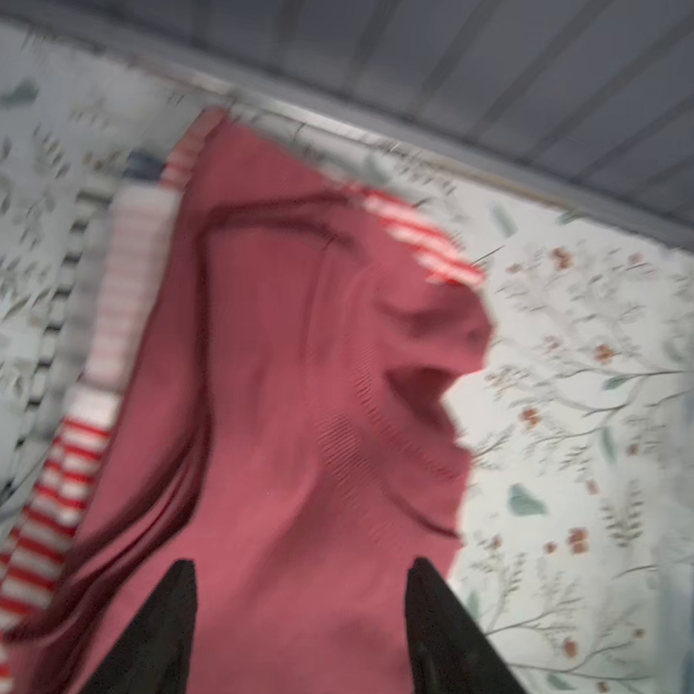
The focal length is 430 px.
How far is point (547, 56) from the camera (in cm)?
28.8
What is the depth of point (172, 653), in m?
0.08
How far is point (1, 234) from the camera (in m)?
0.23
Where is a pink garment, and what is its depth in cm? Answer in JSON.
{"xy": [287, 464], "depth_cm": 19.2}
